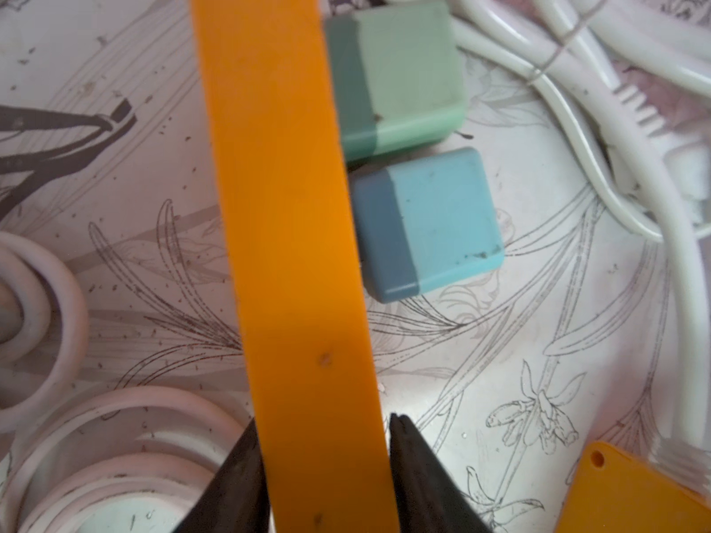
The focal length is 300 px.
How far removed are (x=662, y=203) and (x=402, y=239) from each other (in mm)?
94

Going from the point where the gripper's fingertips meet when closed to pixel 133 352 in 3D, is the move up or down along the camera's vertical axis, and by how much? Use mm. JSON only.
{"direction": "up", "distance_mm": 18}

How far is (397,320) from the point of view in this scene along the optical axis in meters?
0.121

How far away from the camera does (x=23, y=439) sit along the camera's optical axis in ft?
0.340

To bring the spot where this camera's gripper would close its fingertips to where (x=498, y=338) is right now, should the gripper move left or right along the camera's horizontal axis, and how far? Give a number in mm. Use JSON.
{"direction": "right", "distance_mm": 64}

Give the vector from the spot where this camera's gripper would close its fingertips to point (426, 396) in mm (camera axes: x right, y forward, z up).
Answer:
(35, 28, 0)

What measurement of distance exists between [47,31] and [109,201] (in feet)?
0.202

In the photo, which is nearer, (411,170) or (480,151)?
(411,170)

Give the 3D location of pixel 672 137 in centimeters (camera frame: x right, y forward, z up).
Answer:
(10.9, 11.1, 4.2)

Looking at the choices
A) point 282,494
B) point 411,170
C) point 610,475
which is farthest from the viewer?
point 610,475

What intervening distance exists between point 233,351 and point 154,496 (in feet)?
0.198

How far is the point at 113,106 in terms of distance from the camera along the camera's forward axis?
0.339 feet

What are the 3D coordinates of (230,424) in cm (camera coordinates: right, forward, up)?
(-4.9, 11.4, -5.8)

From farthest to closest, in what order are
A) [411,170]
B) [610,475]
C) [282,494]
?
[610,475], [411,170], [282,494]

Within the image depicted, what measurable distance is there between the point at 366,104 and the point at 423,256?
47 mm

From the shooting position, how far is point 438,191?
3.80 inches

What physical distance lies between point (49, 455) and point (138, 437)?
3.3cm

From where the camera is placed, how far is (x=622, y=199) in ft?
0.411

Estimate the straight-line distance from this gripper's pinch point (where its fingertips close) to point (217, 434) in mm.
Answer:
52

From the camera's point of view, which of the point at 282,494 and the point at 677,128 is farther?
the point at 677,128

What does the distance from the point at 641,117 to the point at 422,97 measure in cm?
7.9

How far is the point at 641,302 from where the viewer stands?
13.3cm

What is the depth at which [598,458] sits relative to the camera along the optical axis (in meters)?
0.126

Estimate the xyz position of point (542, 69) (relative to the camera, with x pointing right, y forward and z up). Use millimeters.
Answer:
(67, 112, 67)

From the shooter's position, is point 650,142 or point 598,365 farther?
point 598,365

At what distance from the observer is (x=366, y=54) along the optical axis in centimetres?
9.0

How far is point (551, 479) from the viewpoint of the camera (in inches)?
5.21
